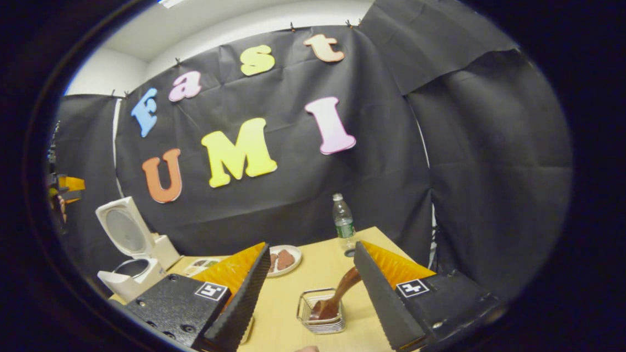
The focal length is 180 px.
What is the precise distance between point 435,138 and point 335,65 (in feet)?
2.24

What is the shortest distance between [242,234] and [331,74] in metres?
1.05

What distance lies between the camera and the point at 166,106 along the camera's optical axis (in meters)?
0.70

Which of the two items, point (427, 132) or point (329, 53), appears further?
point (329, 53)

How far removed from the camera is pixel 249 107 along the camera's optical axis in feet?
2.68

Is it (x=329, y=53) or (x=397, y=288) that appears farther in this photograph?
(x=329, y=53)

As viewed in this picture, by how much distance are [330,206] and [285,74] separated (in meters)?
0.82

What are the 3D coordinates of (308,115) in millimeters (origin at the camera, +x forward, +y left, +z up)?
(814, 23, 332)

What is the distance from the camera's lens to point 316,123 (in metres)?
0.81

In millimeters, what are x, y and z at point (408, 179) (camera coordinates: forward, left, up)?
(792, -475, -17)

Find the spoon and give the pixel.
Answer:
(339,295)

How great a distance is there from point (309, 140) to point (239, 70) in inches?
26.03

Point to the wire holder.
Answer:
(320, 311)

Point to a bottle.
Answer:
(344,222)

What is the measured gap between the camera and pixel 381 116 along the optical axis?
794 millimetres

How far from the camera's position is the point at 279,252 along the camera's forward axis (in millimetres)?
628

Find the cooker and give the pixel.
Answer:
(132, 254)

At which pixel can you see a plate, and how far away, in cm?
(297,257), 57.2 cm

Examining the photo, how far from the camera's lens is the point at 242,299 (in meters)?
0.07

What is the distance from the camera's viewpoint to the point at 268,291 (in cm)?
40.3

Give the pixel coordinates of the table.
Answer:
(308, 282)

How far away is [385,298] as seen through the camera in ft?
0.21

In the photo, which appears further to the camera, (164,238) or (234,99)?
(234,99)
